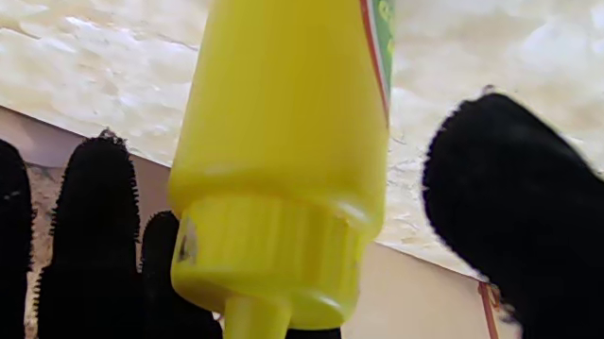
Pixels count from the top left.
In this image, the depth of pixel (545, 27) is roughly 21.4 cm.
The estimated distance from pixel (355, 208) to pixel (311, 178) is 1.0 cm.
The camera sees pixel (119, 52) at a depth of 25.2 cm.
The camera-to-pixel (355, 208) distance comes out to 9.0 cm.
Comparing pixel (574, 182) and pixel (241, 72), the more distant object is pixel (241, 72).
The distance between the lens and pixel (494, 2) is 20.5 cm.
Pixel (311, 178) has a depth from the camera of 8.7 cm.
